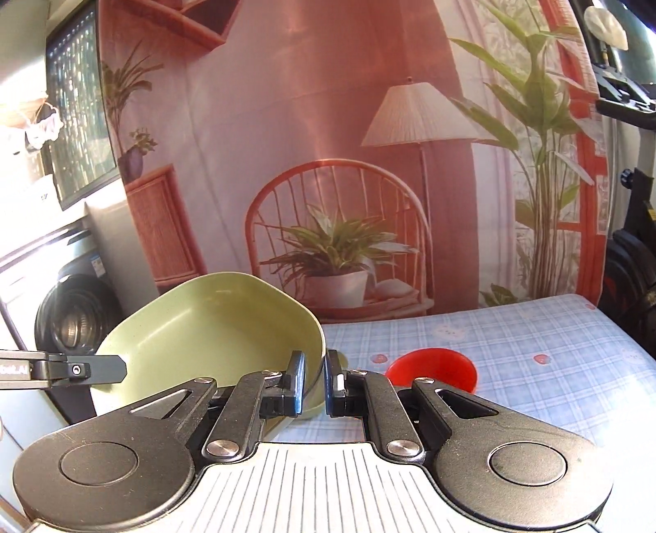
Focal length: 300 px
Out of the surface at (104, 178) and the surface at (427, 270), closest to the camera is the surface at (427, 270).
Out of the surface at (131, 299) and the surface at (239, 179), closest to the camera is the surface at (239, 179).
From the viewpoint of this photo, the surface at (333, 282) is 70.0 cm away.
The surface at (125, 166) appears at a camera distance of 66.6 cm.
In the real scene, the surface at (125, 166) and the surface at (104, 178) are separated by 77.1 cm, point to point.
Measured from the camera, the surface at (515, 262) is 59.6 cm away.
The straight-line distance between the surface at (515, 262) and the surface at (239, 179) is 65.5 cm.
